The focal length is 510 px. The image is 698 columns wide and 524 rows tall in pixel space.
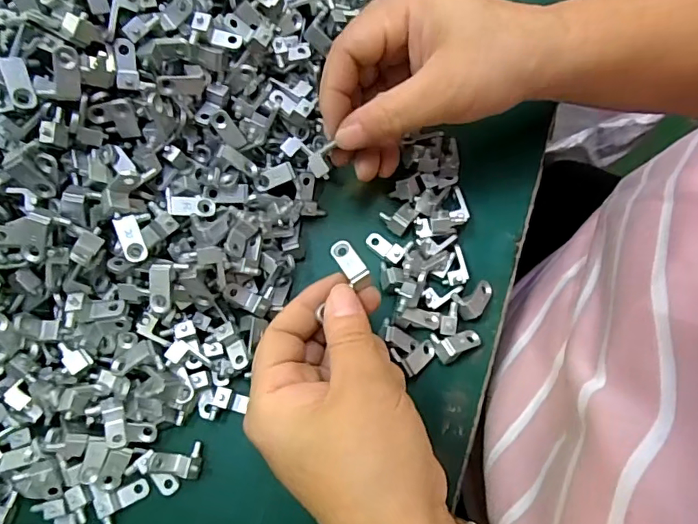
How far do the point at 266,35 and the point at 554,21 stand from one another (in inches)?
5.45

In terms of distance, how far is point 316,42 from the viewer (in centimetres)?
30.1

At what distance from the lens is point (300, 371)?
0.217 m

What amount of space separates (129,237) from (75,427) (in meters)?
0.097

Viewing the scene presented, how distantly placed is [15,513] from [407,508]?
0.195 m

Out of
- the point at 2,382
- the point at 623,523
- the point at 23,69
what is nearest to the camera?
the point at 623,523

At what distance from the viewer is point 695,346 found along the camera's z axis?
0.593 feet

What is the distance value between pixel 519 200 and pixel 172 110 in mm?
198

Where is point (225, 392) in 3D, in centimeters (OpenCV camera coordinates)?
(-6.2, 6.6, 25.8)

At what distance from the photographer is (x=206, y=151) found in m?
0.273

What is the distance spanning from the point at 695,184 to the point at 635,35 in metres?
0.091

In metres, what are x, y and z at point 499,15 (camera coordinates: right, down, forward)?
(0.066, -0.109, 0.227)

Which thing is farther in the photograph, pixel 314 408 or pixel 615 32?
pixel 615 32

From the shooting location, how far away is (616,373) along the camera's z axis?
0.670 ft

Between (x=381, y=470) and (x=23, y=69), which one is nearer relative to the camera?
(x=381, y=470)

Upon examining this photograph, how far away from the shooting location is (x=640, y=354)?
0.197m

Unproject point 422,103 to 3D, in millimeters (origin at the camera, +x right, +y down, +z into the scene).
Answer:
(33, -70, 228)

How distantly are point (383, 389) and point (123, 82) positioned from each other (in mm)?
178

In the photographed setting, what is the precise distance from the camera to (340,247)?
0.803 feet

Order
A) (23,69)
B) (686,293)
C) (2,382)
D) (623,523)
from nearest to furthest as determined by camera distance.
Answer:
(623,523), (686,293), (23,69), (2,382)

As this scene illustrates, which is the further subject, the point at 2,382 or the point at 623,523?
the point at 2,382

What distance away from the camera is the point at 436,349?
0.271 meters

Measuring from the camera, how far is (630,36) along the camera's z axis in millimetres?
242
